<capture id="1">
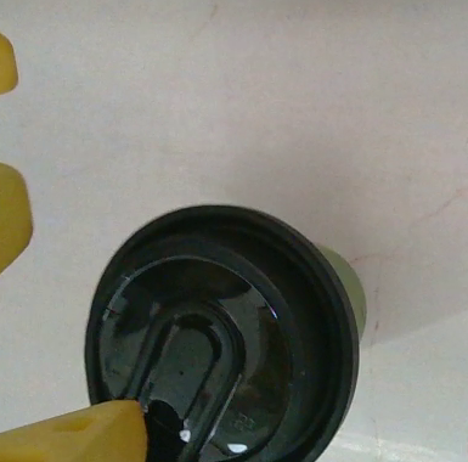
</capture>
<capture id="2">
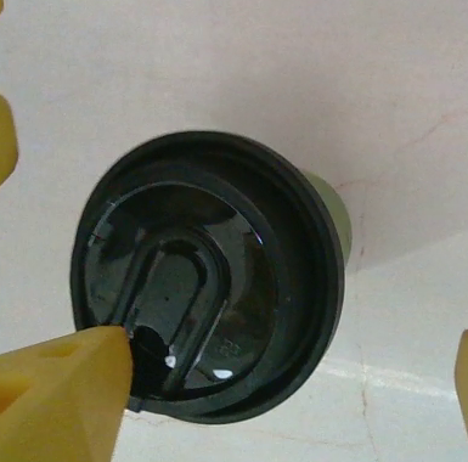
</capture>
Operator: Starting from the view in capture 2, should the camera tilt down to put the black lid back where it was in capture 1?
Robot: No
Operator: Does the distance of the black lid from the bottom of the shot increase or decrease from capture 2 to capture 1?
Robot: Decrease
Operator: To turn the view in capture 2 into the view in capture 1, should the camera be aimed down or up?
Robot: Up
